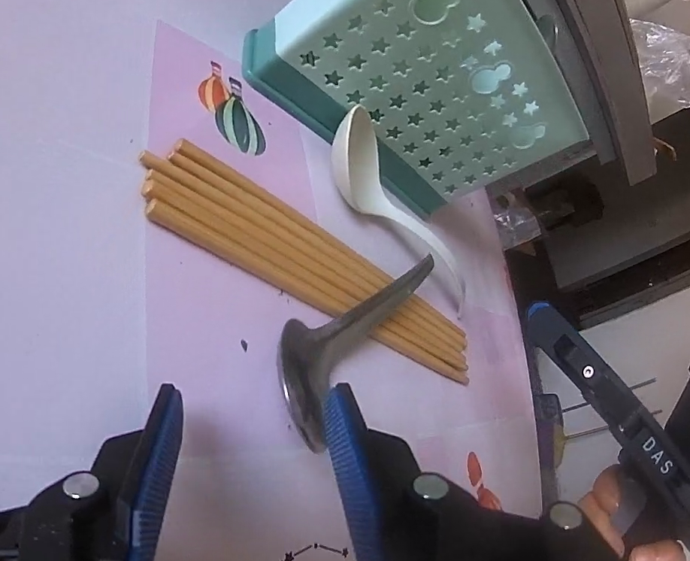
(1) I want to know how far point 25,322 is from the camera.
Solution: 103 mm
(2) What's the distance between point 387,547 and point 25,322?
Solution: 106 mm
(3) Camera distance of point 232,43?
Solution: 233 mm
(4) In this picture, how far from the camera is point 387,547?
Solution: 70 mm
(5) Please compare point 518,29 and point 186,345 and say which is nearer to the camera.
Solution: point 186,345
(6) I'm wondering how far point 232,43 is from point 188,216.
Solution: 134 mm
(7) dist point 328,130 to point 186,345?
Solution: 172 mm
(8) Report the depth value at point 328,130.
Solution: 269 mm
